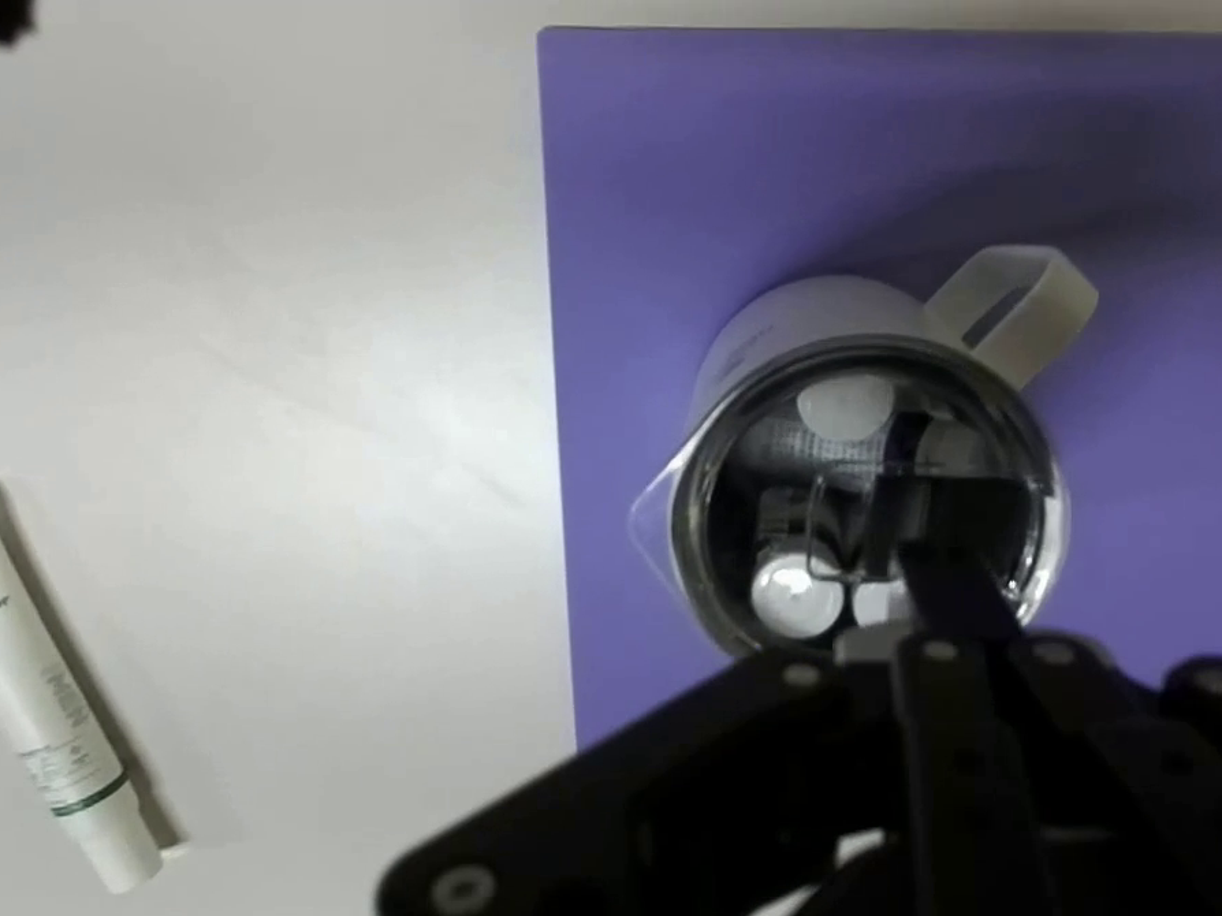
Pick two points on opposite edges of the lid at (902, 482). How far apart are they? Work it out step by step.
Actual span ≈ 8.9 cm
Edge pixels: (630, 532), (1051, 456)
Span in pixels = √((1051 - 630)² + (532 - 456)²) = 428 px
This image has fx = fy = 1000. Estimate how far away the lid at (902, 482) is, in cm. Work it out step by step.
Depth = focal length · actual span / span in pixels = 1000 · 8.9 / 428 = 20.8 cm
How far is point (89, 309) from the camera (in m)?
0.293
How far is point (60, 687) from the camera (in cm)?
32.4
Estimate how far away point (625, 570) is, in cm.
32.3
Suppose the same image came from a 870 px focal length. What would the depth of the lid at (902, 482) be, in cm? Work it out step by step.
Depth = focal length · actual span / span in pixels = 870 · 8.9 / 428 = 18.1 cm
